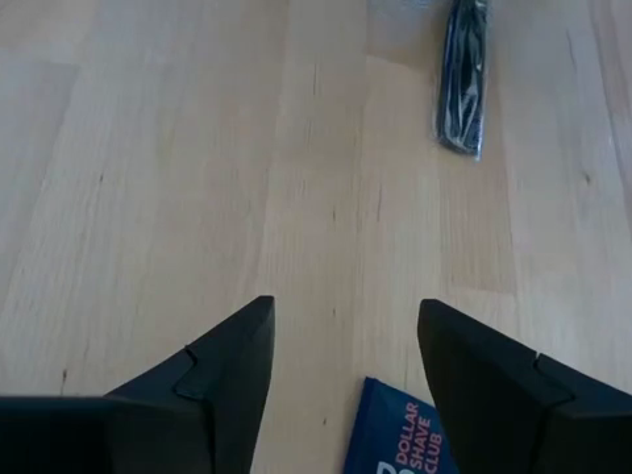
Operator: Would lining up on the navy tube located at 402,441 mean heading right?
1. No
2. Yes
Robot: 2. Yes
Operator: Suppose you drive the end effector forward by 20 mm. Would you still come up short of the navy tube located at 402,441?
1. No
2. Yes
Robot: 2. Yes
